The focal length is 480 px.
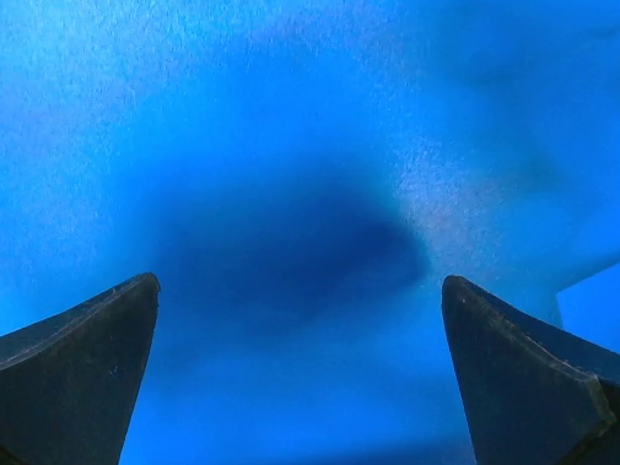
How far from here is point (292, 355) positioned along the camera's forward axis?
0.611 feet

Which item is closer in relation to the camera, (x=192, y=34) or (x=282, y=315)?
(x=192, y=34)

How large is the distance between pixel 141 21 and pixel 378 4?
70mm

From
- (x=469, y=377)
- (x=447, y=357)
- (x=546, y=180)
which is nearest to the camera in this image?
(x=469, y=377)

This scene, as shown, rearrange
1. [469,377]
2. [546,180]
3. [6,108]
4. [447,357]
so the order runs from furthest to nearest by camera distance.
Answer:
[447,357]
[546,180]
[6,108]
[469,377]

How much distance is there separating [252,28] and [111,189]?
6.8cm

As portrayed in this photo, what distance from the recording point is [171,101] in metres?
0.148

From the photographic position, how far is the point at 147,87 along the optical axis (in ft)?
0.479

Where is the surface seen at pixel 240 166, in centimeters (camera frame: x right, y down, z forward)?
(-2.3, -2.2, 15.7)

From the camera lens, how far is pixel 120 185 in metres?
0.157

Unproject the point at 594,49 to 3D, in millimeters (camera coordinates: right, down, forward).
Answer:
(91, -59, 150)

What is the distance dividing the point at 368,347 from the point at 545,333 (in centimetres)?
9.8

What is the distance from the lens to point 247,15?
14.0cm

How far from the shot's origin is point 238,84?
0.147 meters

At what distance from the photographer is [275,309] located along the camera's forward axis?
17.8 centimetres

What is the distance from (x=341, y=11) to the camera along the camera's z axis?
0.141 metres

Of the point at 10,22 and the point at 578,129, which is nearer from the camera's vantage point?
the point at 10,22

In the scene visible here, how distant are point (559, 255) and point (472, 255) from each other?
0.034 metres

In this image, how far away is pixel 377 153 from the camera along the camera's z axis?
158 mm

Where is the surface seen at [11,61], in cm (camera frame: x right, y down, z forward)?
(-8.7, -5.0, 14.1)

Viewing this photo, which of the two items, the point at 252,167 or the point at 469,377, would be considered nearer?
the point at 469,377

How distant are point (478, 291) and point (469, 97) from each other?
0.216 ft

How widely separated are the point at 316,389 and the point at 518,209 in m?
0.104
